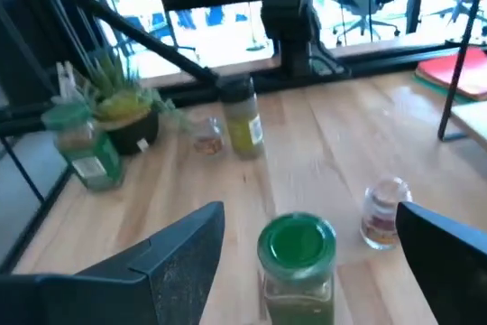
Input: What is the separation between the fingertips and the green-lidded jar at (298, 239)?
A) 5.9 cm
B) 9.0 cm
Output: A) 5.9 cm
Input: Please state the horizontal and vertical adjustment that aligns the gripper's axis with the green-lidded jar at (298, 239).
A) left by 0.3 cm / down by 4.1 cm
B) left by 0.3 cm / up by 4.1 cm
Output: A) left by 0.3 cm / down by 4.1 cm
